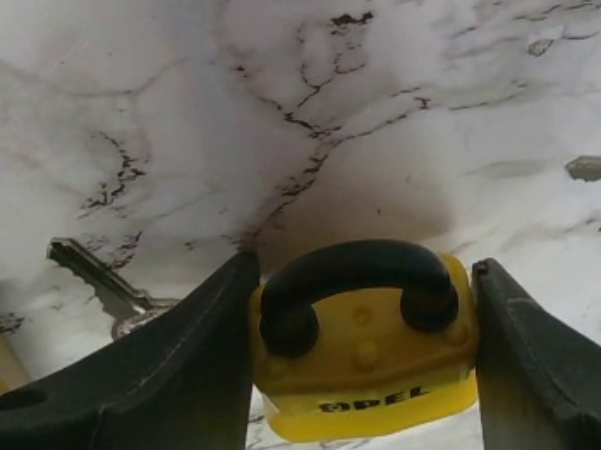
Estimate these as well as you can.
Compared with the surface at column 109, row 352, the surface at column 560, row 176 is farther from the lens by 5.1 centimeters.
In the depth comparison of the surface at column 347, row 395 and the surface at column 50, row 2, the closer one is the surface at column 50, row 2.
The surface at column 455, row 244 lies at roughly 16.0 centimeters from the camera.
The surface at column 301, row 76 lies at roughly 11.8 centimeters from the camera.
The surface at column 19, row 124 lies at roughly 11.8 centimeters from the camera.
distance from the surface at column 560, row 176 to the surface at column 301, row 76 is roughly 6.8 centimeters
